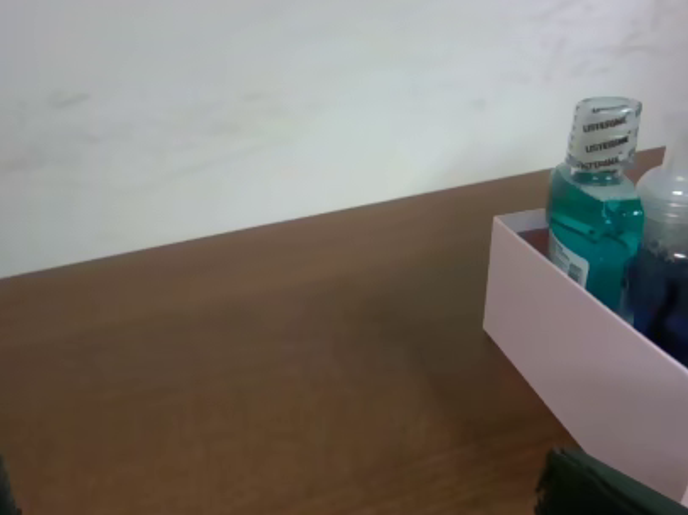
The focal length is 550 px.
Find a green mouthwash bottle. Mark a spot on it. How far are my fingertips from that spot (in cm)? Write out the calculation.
Where the fingertips would meet: at (278, 480), depth ~ 9.5 cm
Green mouthwash bottle: at (595, 209), depth ~ 29.1 cm
Ahead = object depth - fingertip depth = 29.1 - 9.5 = 19.6 cm
Right of the fingertips ~ 16.7 cm
Down from the fingertips ~ -7.4 cm
Distance = sqrt(ahead**2 + right**2 + down**2) = sqrt(19.6**2 + 16.7**2 + (-7.4)**2) = 26.8 cm
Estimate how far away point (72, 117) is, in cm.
54.7
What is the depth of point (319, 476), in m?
0.314
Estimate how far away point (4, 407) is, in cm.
40.1
